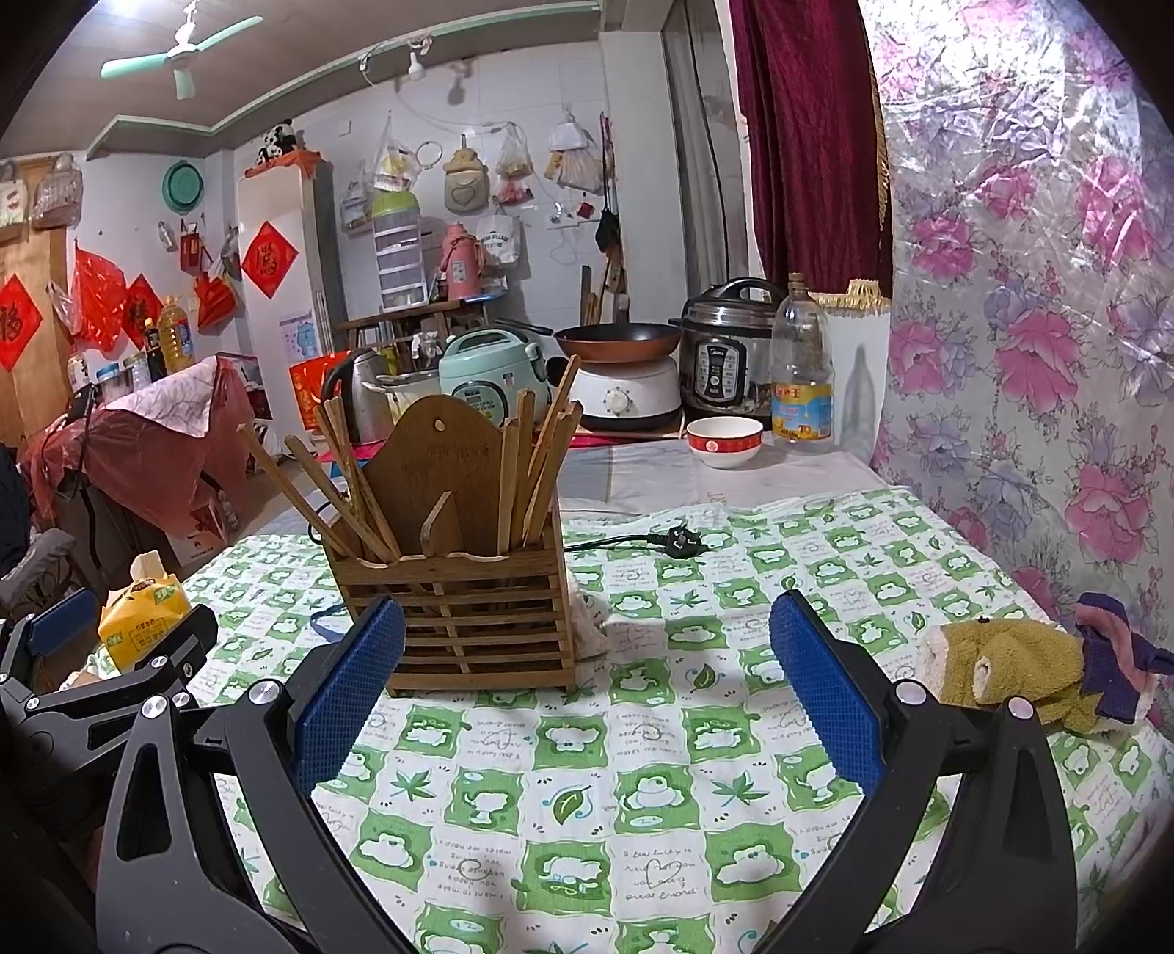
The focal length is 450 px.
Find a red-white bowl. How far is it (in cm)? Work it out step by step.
Position in the image: (723, 442)
Opposite edges: (688, 442), (761, 442)
Apparent size = 761 - 688 = 73 px
Real size ~ 11.0 cm
Depth = focal length * real size / apparent size = 450 * 11.0 / 73 = 67.8 cm
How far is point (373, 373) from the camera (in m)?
0.967
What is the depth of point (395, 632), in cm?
9.8
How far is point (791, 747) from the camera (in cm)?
20.8
